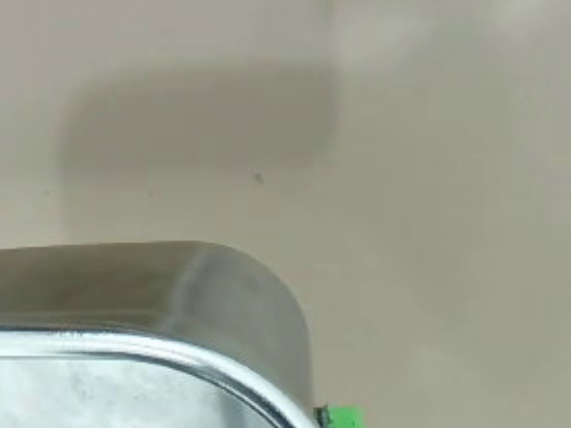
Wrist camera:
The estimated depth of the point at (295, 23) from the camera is 260 millimeters.
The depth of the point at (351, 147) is 267 millimeters.
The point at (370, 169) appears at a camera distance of 268 millimeters.
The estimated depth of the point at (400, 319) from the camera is 279 millimeters.
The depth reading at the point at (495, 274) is 267 millimeters.
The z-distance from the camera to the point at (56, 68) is 283 millimeters.
